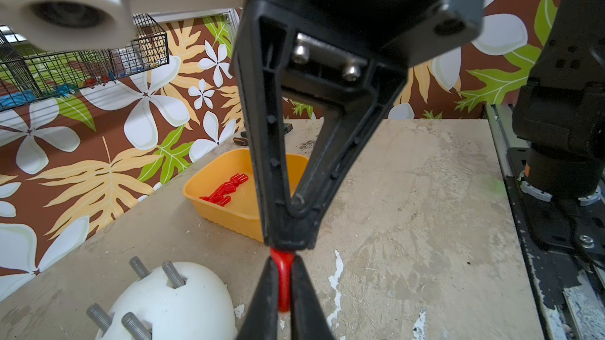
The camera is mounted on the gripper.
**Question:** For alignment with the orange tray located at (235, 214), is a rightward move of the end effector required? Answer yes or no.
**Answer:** no

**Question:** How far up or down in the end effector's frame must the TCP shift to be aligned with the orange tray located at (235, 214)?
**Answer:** The up/down offset of the orange tray located at (235, 214) from the tool axis, in the end effector's frame, is 15 cm down.

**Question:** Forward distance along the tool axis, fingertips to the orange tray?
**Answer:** Measured along the approach axis, the fingertips are short of the orange tray by 19 cm.

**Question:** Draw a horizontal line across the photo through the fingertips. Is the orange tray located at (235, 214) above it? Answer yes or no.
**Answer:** Yes.

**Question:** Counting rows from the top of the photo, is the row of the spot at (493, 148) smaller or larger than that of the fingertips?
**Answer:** The row number is smaller for the spot at (493, 148).

